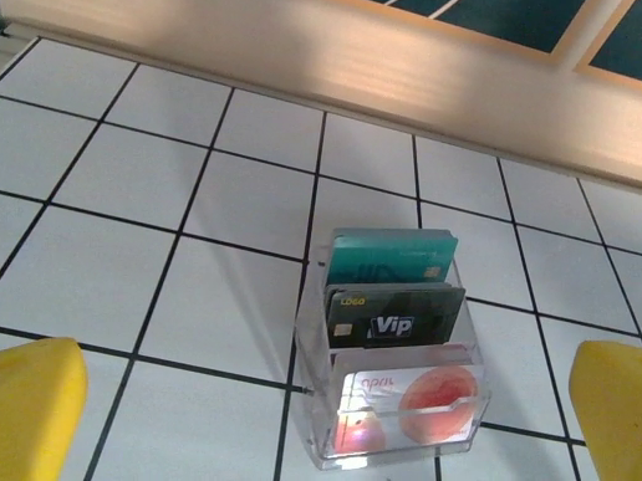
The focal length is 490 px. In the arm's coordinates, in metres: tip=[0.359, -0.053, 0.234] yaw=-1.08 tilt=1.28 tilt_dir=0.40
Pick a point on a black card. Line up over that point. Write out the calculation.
Black card: at (395, 320)
Going straight down, the gripper lands: below the picture
Offset right in the picture ≈ 0.094 m
Offset up in the picture ≈ 0.123 m
Picture right, in the arm's axes = (cos(yaw), sin(yaw)) = (cos(-1.08), sin(-1.08)) = (0.471, -0.882)
Picture up, in the arm's axes = (-sin(yaw), cos(yaw)) = (0.882, 0.471)
Move = offset right × picture right + offset up × picture up = 0.094 × (0.471, -0.882) + 0.123 × (0.882, 0.471) = (0.153, -0.025) m
New position = tip + move = (0.359, -0.053) + (0.153, -0.025) = (0.512, -0.078) m
Length of the move = √(0.153² + (-0.025)²) = 0.155 m
Lined up to begin with (within 0.02 m)? 0.155 ≥ 0.02, so no
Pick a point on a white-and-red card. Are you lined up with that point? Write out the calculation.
White-and-red card: at (403, 394)
Going straight down, the gripper lands: below the picture
Offset right in the picture ≈ 0.097 m
Offset up in the picture ≈ 0.078 m
Picture right, in the arm's axes = (cos(yaw), sin(yaw)) = (cos(-1.08), sin(-1.08)) = (0.471, -0.882)
Picture up, in the arm's axes = (-sin(yaw), cos(yaw)) = (0.882, 0.471)
Move = offset right × picture right + offset up × picture up = 0.097 × (0.471, -0.882) + 0.078 × (0.882, 0.471) = (0.114, -0.049) m
New position = tip + move = (0.359, -0.053) + (0.114, -0.049) = (0.473, -0.102) m
Length of the move = √(0.114² + (-0.049)²) = 0.124 m
Lined up (within 0.02 m)? 0.124 ≥ 0.02, so no
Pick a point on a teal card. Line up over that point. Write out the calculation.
Teal card: at (390, 255)
Going straight down, the gripper lands: below the picture
Offset right in the picture ≈ 0.087 m
Offset up in the picture ≈ 0.158 m
Picture right, in the arm's axes = (cos(yaw), sin(yaw)) = (cos(-1.08), sin(-1.08)) = (0.471, -0.882)
Picture up, in the arm's axes = (-sin(yaw), cos(yaw)) = (0.882, 0.471)
Move = offset right × picture right + offset up × picture up = 0.087 × (0.471, -0.882) + 0.158 × (0.882, 0.471) = (0.180, -0.002) m
New position = tip + move = (0.359, -0.053) + (0.180, -0.002) = (0.539, -0.055) m
Length of the move = √(0.180² + (-0.002)²) = 0.180 m
Lined up to begin with (within 0.02 m)? 0.180 ≥ 0.02, so no
